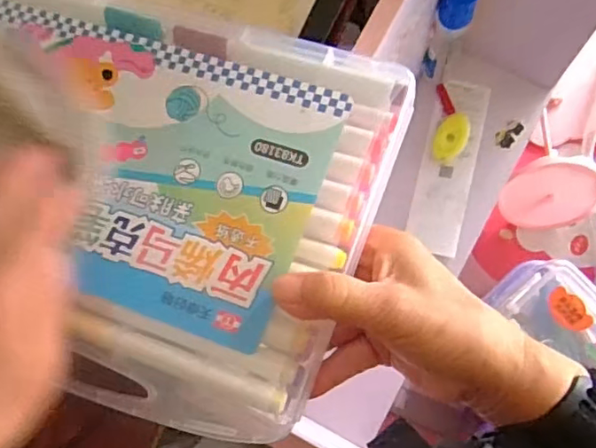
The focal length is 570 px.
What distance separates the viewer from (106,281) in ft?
0.924

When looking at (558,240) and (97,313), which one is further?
(558,240)

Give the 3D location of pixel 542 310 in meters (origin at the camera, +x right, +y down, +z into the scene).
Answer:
(0.227, 0.081, 0.526)

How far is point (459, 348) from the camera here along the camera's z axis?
244 mm

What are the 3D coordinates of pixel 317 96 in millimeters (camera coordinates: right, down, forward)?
(10, -62, 295)

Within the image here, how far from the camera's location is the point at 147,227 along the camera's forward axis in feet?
0.940

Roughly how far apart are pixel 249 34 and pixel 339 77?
5.5 cm

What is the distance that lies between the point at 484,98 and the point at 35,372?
0.460m

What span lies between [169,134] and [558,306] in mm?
380

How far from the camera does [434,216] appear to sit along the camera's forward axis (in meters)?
0.525

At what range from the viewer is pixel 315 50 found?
307 mm

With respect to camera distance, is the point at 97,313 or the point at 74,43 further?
the point at 74,43

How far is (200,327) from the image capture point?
0.268 meters

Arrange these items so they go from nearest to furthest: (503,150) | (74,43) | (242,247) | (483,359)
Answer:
(483,359) < (242,247) < (74,43) < (503,150)

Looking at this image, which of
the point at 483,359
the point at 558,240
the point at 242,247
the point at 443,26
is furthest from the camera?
the point at 558,240

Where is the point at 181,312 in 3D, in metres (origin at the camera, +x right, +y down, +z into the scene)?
(-0.056, 0.043, 0.272)

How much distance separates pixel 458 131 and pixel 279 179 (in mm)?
314

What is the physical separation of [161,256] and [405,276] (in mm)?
119

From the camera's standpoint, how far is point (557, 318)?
0.503 m

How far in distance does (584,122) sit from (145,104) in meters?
0.547

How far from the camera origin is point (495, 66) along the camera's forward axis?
543 millimetres

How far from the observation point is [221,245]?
10.97 inches
